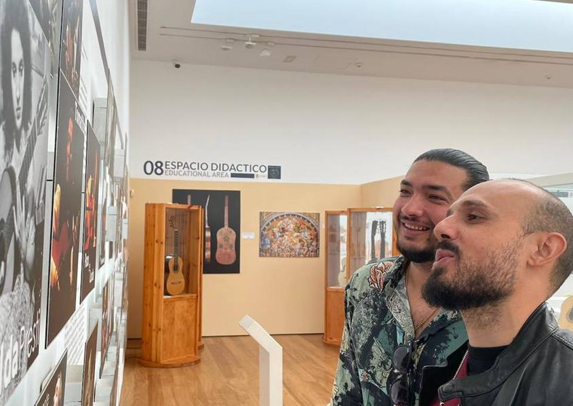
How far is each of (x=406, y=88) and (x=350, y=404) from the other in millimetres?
9531

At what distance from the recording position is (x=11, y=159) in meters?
0.53

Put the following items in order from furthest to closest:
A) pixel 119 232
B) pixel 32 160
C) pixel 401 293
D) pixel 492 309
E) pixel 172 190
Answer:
pixel 172 190 → pixel 119 232 → pixel 401 293 → pixel 492 309 → pixel 32 160

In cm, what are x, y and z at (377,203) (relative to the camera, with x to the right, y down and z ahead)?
(154, 1, 969)

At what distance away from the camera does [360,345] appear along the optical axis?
2.01 metres

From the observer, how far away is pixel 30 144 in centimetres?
61

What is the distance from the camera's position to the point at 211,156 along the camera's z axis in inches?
397

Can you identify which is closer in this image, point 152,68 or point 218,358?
point 218,358

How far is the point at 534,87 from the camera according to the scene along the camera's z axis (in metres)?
11.4

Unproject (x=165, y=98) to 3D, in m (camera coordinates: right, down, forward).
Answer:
(-2.11, -1.82, 9.91)

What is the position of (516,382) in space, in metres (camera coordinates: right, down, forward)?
(0.53, 0.42, 1.33)

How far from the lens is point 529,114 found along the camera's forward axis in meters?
11.4

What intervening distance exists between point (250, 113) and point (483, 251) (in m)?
9.05

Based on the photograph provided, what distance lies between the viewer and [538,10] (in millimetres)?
9033

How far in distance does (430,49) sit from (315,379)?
5.35 meters

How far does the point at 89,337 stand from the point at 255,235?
8.63m

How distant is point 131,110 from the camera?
31.7ft

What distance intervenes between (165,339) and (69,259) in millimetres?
7071

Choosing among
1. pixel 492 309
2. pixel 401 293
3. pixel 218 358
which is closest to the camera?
pixel 492 309

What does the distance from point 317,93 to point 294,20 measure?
2425 millimetres

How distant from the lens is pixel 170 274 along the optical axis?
8.03 meters

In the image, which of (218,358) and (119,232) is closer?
(119,232)

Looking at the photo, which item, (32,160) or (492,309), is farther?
(492,309)
